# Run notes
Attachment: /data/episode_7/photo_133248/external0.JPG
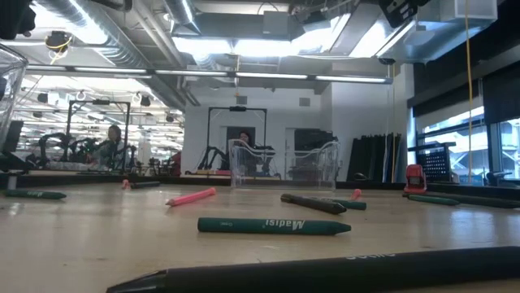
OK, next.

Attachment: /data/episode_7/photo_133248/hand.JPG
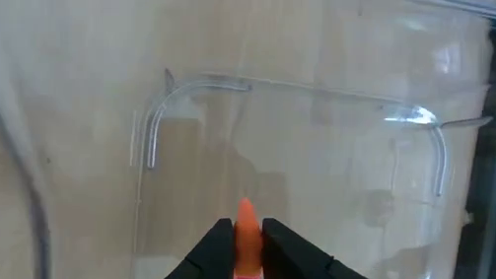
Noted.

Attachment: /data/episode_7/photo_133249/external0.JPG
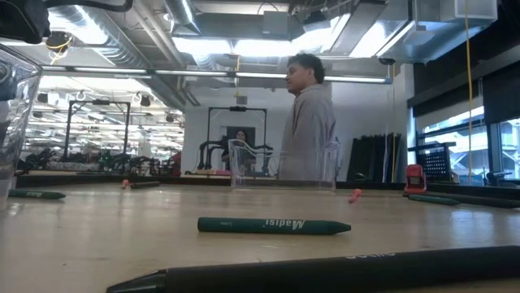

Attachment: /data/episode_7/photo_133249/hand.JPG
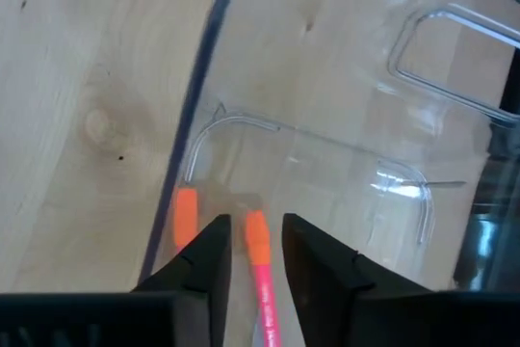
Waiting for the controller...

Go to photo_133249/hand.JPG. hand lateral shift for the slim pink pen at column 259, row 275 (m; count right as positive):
+0.006
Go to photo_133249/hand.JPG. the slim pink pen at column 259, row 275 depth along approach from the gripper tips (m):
0.033
